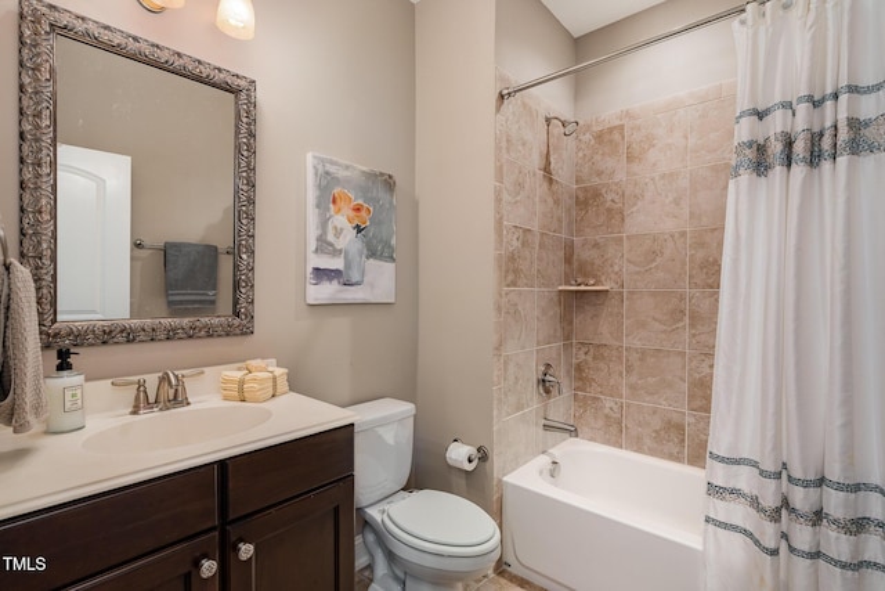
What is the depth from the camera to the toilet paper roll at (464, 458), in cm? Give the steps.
Opposite edges: (446, 450), (479, 462)
Real span across the line of sight ≈ 15.9 cm
Span in the image = √((479 - 446)² + (462 - 450)²) = 35 px
Focal length ≈ 420 px
Distance = focal length × real span / span in the image = 420 × 15.9 / 35 = 190.8 cm
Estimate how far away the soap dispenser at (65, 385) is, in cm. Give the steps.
Opposite edges: (65, 346), (65, 433)
Real span across the line of sight ≈ 22.2 cm
Span in the image = 433 - 346 = 87 px
Distance = focal length × real span / span in the image = 420 × 22.2 / 87 = 107.2 cm
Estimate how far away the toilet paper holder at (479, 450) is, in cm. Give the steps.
Opposite edges: (447, 447), (489, 454)
Real span across the line of sight ≈ 19.4 cm
Span in the image = √((489 - 447)² + (454 - 447)²) = 43 px
Distance = focal length × real span / span in the image = 420 × 19.4 / 43 = 189.5 cm
